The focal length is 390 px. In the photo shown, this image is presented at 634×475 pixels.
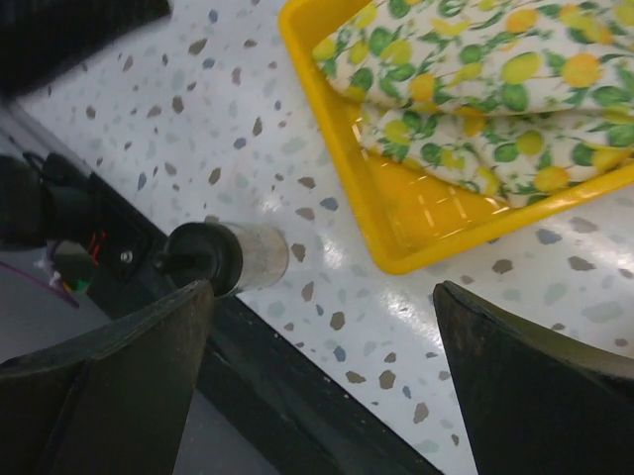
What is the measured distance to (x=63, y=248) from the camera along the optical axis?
0.493m

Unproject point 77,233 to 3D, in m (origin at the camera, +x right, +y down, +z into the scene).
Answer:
(-0.282, -0.012, 0.440)

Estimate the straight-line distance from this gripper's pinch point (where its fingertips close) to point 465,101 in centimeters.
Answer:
21.3

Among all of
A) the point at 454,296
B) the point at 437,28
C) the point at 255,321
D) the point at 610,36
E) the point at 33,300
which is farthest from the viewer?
the point at 33,300

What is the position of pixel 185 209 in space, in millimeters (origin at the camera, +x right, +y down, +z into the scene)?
(-156, -39, 436)

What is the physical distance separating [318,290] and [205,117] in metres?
0.227

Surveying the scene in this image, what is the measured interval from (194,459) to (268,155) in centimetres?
34.1

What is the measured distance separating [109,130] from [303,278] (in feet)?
1.024

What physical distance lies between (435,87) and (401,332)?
0.209 metres

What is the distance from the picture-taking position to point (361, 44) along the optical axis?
327 millimetres

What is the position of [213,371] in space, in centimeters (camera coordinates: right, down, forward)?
(-12.0, 13.8, 41.8)

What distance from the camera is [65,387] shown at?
0.067m

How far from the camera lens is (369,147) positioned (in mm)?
340

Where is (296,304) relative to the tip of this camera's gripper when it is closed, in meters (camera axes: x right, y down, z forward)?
(-0.027, 0.043, 0.241)

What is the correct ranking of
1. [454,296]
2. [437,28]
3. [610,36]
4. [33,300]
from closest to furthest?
[454,296] < [610,36] < [437,28] < [33,300]

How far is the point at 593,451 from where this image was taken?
0.065 metres

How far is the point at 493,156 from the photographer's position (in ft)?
1.008

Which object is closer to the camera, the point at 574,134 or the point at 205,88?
the point at 574,134

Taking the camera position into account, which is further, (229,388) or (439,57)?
(229,388)

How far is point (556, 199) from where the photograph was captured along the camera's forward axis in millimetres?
258

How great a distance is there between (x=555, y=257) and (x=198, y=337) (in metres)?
0.292

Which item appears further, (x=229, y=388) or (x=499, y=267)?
(x=229, y=388)

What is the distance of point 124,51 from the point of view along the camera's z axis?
466 mm

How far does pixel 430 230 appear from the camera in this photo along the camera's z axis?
34.3cm

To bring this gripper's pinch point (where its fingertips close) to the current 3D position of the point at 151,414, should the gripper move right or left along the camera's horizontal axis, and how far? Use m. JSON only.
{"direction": "left", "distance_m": 0.043}

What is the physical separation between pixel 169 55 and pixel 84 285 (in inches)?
11.67

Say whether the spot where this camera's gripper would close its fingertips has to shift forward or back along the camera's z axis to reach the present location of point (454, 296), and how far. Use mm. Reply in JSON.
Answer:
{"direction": "back", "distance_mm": 21}
